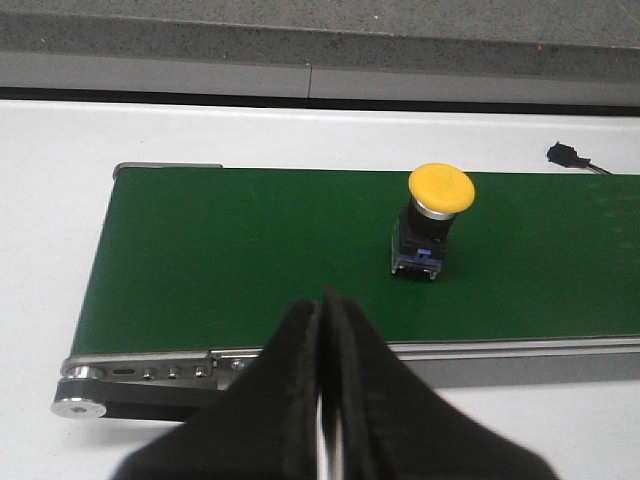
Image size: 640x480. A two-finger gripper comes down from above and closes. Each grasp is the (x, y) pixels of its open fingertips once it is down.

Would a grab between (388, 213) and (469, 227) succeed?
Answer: Yes

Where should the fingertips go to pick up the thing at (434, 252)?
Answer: [[384, 215], [473, 222]]

